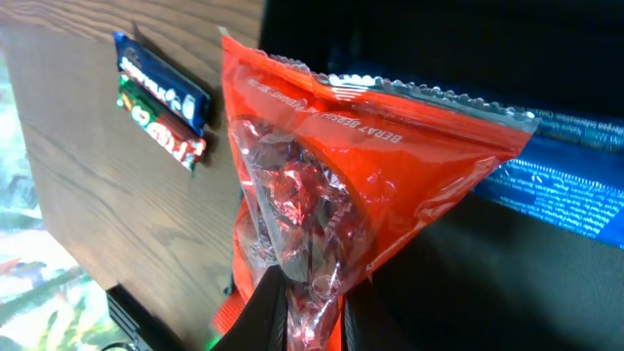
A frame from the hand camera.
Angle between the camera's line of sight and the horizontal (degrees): 51
